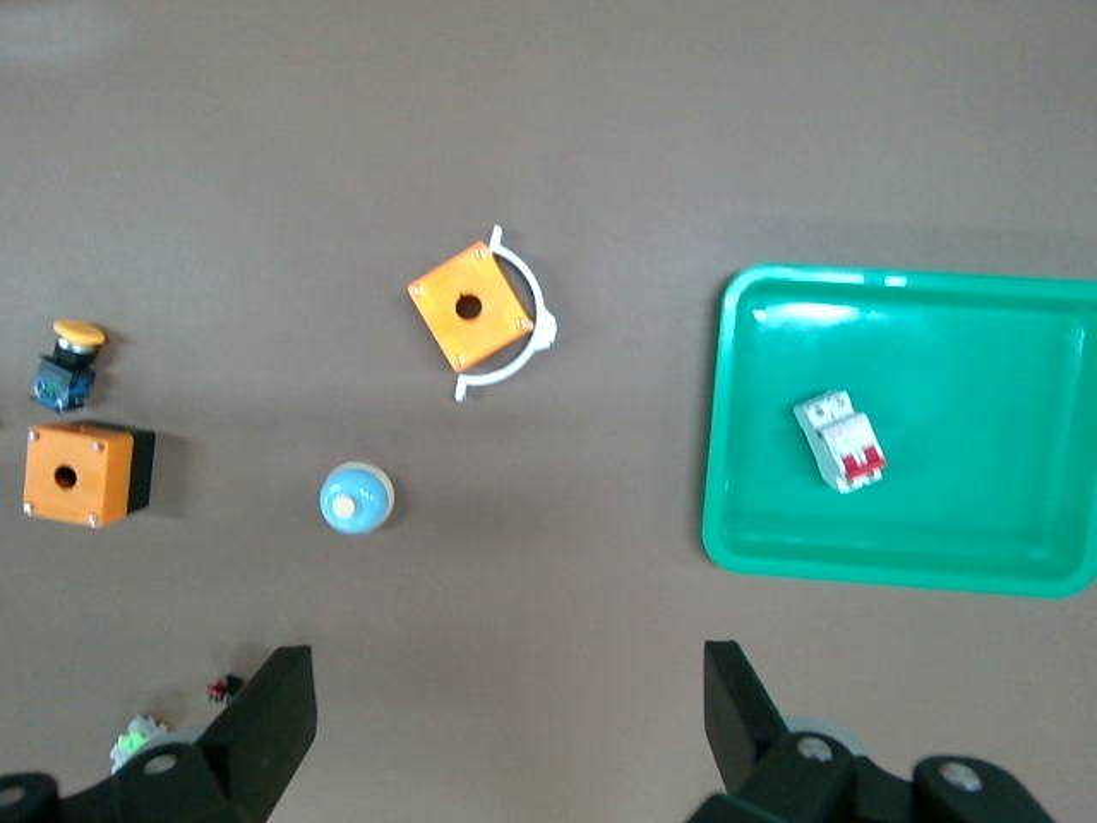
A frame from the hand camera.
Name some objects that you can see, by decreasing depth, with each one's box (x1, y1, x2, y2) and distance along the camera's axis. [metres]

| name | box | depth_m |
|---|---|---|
| blue round knob | [319, 463, 394, 535] | 0.578 |
| white curved plastic part | [454, 225, 557, 401] | 0.568 |
| green plastic tray | [703, 264, 1097, 597] | 0.563 |
| orange square box | [24, 422, 154, 528] | 0.562 |
| yellow push button switch | [408, 242, 533, 372] | 0.532 |
| white circuit breaker | [794, 391, 886, 494] | 0.513 |

